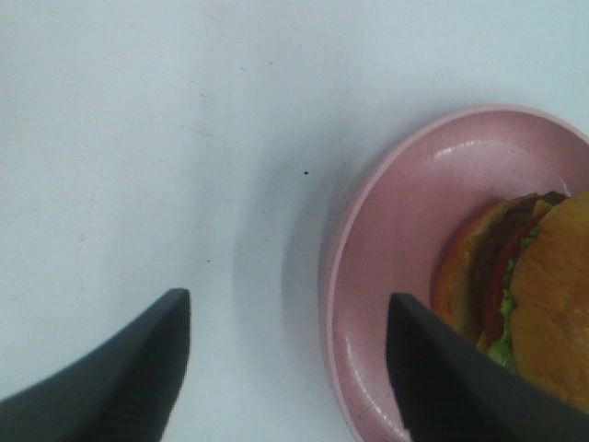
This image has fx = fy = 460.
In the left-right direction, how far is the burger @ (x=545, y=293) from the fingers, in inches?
Something like 4 in to the right.
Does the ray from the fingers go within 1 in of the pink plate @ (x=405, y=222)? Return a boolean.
false
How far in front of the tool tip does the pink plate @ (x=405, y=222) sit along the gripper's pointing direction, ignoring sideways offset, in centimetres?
Approximately 12 cm.
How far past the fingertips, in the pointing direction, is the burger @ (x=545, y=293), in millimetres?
About 61 mm, forward only.
